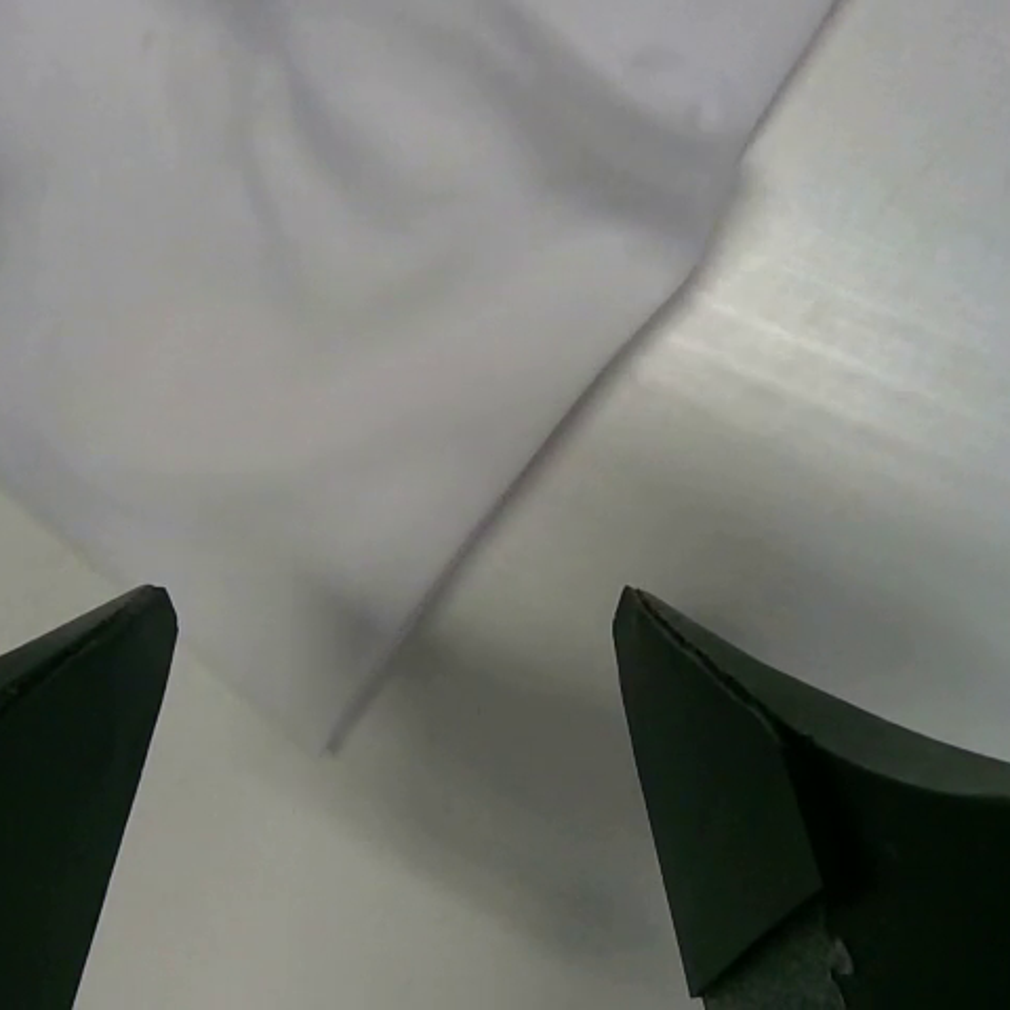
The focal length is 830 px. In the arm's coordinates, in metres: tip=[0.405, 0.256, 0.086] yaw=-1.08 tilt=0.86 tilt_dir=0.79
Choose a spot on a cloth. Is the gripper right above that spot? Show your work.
Cloth: at (251, 278)
Going straight down, the gripper lands at: (490, 561)
Offset right in the picture ≈ -0.070 m
Offset up in the picture ≈ 0.076 m
Picture right, in the arm's axes = (cos(yaw), sin(yaw)) = (cos(-1.08), sin(-1.08)) = (0.471, -0.882)
Picture up, in the arm's axes = (-sin(yaw), cos(yaw)) = (0.882, 0.471)
Move = offset right * picture right + offset up * picture up = -0.070 * (0.471, -0.882) + 0.076 * (0.882, 0.471) = (0.034, 0.098) m
New position = tip + move = (0.405, 0.256) + (0.034, 0.098) = (0.439, 0.354) m
Distance to move = sqrt(0.034^2 + 0.098^2) = 0.104 m
Lined up (within 0.02 m)? 0.104 >= 0.02, so no
